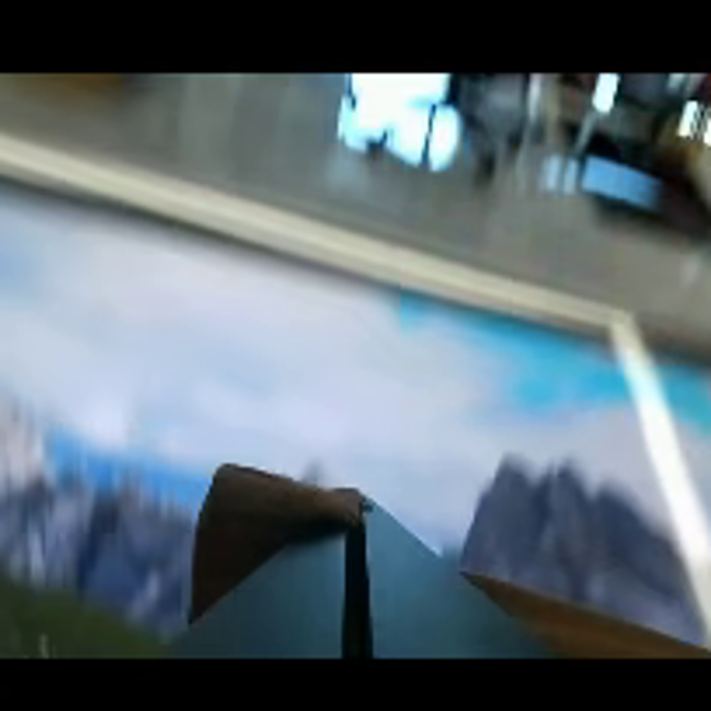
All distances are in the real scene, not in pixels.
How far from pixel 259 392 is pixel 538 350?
11.76 inches

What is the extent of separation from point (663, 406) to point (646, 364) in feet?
0.202

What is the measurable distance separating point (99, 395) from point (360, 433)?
202 millimetres

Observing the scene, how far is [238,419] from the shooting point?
0.635 meters

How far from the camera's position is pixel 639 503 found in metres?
0.684

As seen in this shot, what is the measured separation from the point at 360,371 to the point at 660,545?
0.907ft

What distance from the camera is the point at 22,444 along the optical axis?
1.827ft

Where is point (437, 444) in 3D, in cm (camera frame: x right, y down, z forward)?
(6.6, 7.2, 67.5)

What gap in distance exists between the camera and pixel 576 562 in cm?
61.7

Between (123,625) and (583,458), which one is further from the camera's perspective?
(583,458)

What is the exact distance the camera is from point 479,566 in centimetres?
59.2

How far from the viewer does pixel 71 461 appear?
559mm

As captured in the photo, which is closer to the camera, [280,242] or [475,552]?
[475,552]

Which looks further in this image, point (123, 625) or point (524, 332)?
point (524, 332)

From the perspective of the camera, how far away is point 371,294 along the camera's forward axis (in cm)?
81.3

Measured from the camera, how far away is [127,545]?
0.520 metres

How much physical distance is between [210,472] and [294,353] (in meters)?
0.160

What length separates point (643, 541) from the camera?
2.146 feet

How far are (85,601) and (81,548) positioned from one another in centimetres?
4.1

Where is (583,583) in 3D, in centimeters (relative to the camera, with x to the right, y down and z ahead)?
(16.3, 16.4, 60.3)

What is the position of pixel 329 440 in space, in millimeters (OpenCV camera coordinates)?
(-20, 66, 645)
